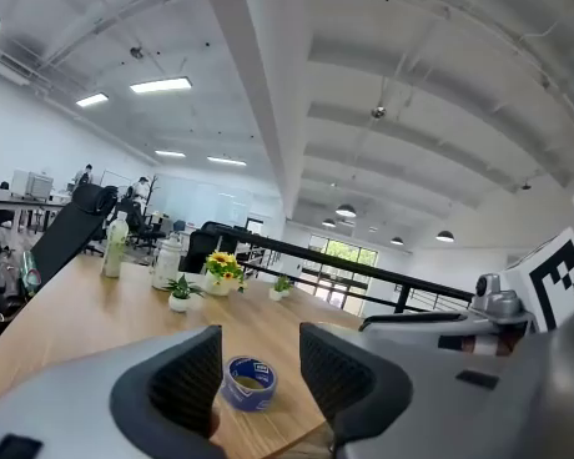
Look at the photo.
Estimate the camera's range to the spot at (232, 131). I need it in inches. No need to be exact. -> 175 in.
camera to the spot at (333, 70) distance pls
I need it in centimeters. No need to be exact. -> Estimated at 236 cm.
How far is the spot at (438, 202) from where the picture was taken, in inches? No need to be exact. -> About 198 in from the camera.
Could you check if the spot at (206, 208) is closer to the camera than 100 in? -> no
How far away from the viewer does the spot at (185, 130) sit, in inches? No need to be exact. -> 178 in from the camera.
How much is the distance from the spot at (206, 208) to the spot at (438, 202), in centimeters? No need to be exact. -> It's about 699 cm.
